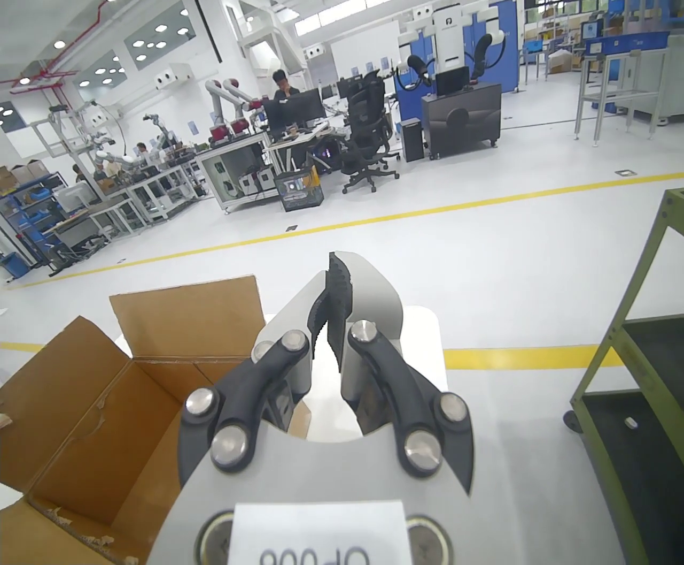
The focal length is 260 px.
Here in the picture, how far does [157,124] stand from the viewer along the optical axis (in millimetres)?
4749

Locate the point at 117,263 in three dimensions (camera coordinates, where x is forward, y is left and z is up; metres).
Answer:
(3.475, 2.976, 0.167)

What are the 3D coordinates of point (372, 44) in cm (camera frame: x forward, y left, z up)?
(502.3, -85.0, 478.4)

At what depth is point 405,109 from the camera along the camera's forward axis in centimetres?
365.4

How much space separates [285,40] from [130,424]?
752.6 cm

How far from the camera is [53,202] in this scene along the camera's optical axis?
13.975 feet

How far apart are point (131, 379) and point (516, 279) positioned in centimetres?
162.8

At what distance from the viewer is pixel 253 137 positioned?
3.16 meters

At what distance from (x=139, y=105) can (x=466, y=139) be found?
7088mm

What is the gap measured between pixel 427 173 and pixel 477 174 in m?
0.57

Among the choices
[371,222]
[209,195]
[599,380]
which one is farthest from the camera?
[209,195]

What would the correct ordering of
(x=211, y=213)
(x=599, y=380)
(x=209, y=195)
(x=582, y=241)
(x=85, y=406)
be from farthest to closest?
(x=209, y=195)
(x=211, y=213)
(x=582, y=241)
(x=599, y=380)
(x=85, y=406)

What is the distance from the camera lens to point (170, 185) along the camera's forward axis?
5.08 meters

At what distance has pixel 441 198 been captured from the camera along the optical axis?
2.31 metres

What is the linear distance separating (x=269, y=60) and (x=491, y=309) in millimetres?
7048

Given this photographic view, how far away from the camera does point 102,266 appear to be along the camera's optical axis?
3.55 metres

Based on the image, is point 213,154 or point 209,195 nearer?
point 213,154

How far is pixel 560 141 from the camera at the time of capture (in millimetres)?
2559

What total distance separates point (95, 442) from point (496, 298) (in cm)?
152.2

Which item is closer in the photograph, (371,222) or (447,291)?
(447,291)

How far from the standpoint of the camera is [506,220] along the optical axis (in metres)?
1.76

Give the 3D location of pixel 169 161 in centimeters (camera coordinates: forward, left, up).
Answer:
(492.4, 319.5, 223.3)

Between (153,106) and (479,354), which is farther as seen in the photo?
(153,106)
